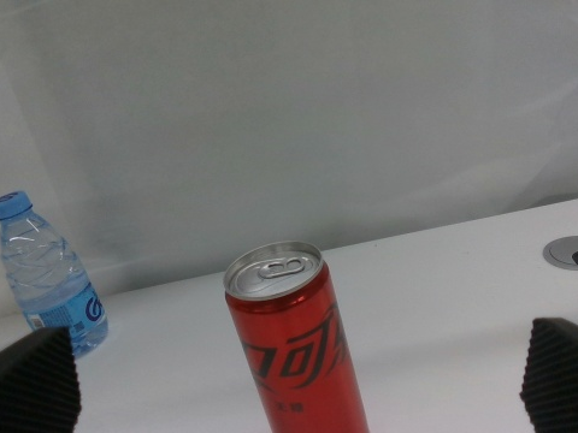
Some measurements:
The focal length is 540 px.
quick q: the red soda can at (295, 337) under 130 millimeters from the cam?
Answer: no
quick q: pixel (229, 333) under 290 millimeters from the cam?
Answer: no
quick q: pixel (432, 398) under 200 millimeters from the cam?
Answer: no
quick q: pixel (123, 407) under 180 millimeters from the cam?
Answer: no
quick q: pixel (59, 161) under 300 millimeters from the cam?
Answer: no
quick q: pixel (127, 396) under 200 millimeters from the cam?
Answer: no
